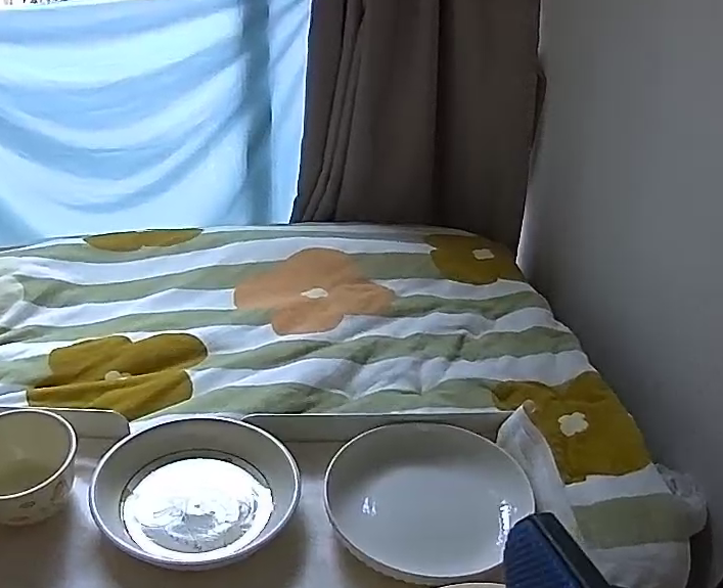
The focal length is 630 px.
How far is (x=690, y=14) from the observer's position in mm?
865

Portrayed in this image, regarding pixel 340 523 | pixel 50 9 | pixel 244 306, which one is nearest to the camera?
pixel 340 523

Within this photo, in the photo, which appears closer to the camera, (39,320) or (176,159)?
(39,320)

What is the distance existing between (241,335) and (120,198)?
2.553ft

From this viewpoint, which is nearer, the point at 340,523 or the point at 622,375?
the point at 340,523

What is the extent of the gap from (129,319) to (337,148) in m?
0.688

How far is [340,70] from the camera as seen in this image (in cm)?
143.2

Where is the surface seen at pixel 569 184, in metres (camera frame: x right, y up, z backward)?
(0.478, 0.249, -1.363)

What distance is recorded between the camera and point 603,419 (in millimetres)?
912

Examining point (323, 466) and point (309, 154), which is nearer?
point (323, 466)

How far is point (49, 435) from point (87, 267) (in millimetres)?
819

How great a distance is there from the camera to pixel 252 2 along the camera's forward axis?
148.9 cm

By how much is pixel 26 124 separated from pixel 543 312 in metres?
1.362

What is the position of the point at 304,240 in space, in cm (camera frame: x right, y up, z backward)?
(-12.3, 11.6, -136.5)

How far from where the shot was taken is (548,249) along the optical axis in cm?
148.2

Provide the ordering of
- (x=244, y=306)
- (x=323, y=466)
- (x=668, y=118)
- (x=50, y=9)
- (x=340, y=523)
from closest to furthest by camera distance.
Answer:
(x=340, y=523) < (x=323, y=466) < (x=668, y=118) < (x=244, y=306) < (x=50, y=9)

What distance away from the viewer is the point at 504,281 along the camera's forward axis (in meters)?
1.321

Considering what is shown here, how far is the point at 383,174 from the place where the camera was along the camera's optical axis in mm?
1568

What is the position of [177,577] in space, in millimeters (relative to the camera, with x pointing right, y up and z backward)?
(-135, -217, -430)

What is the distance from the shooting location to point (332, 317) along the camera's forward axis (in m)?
1.147

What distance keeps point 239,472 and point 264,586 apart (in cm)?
12.6

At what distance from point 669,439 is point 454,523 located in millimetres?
675

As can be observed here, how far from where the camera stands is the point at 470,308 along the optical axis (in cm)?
121.8
